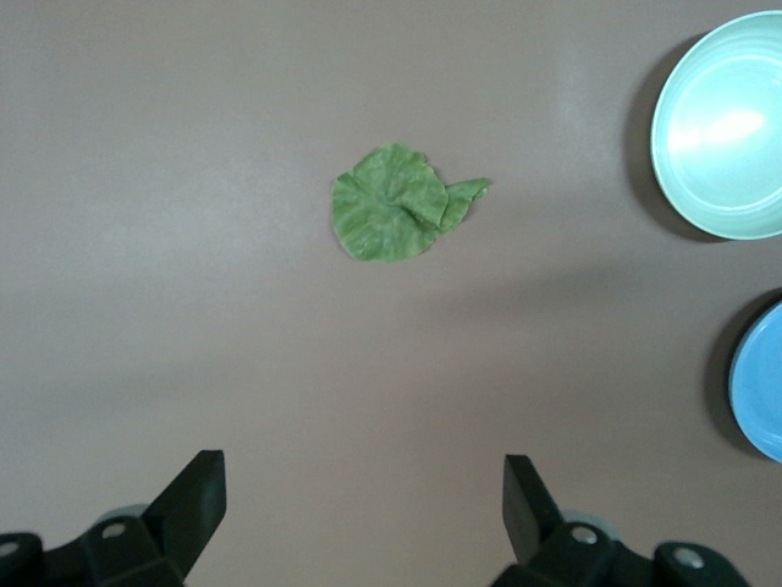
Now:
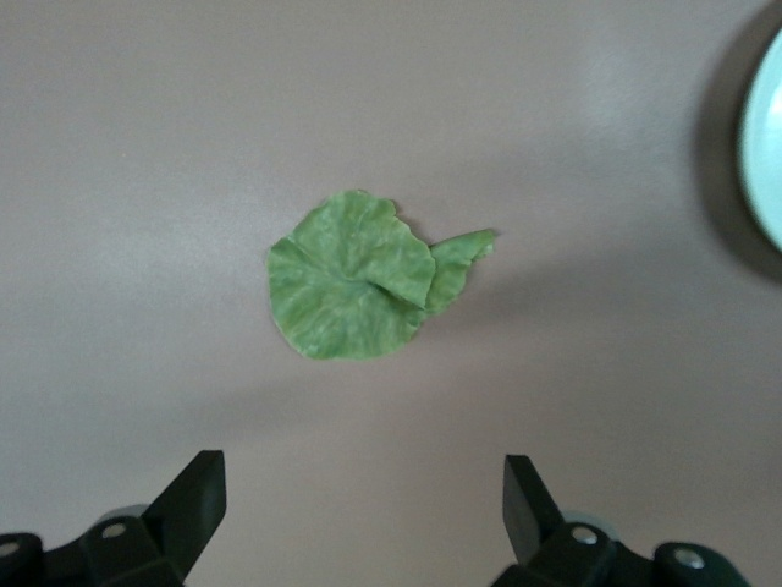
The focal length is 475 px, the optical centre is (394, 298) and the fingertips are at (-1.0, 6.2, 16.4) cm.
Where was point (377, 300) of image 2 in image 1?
[407, 220]
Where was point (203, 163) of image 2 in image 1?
[295, 116]
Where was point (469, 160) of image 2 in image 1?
[476, 131]
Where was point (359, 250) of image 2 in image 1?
[398, 184]
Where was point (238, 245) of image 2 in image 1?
[314, 175]
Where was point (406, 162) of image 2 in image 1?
[434, 128]
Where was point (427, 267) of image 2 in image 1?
[442, 199]
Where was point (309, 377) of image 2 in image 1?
[353, 276]
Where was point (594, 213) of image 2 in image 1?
[556, 173]
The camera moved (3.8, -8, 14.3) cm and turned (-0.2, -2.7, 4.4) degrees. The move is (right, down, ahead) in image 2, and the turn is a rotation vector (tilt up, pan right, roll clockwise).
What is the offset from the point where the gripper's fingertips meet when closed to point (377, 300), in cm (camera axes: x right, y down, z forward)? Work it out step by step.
In image 1: (407, 220)
Lens distortion: small
Without the rotation = (407, 220) rotated by (0.2, 2.7, -4.4) degrees = (423, 217)
Parallax in y = 217 − 300 = -83 px
Pixels from centre = 217 − 298 = -81 px
Depth = (focal length × move down − pixels from centre × move ahead) / parallax = (475 × (-8) − (-81) × 14.3) / (-83) = (-3800 − (-1158.3)) / (-83) = -2641.7 / (-83) = 31.8 cm
Right of the camera = (x − centre x) × depth / focal length = (377 − 394) × 31.8 / 475 = -1.1 cm
Down from the camera = (y − centre y) × depth / focal length = (300 − 298) × 31.8 / 475 = 0.1 cm
Offset = (right, down, depth) − fingertips = (-1.1, 0.1, 31.8) − (-1.0, 6.2, 16.4) = (-0.1, -6.1, 15.4) cm
Between the fingers? no
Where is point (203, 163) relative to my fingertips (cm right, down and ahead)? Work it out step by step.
In image 1: (295, 116)
Lens distortion: small
Without the rotation = (295, 116) rotated by (0.2, 2.7, -4.4) degrees = (304, 123)
Parallax in x = 304 − 203 = 101 px
Pixels from centre = 304 − 394 = -90 px
Depth = (focal length × move right − pixels from centre × move ahead) / parallax = (475 × 3.8 − (-90) × 14.3) / 101 = (1805 − (-1287)) / 101 = 3092 / 101 = 30.6 cm
Right of the camera = (x − centre x) × depth / focal length = (203 − 394) × 30.6 / 475 = -12.3 cm
Down from the camera = (y − centre y) × depth / focal length = (163 − 298) × 30.6 / 475 = -8.7 cm
Offset = (right, down, depth) − fingertips = (-12.3, -8.7, 30.6) − (-1.0, 6.2, 16.4) = (-11.3, -14.9, 14.2) cm
Between the fingers? no
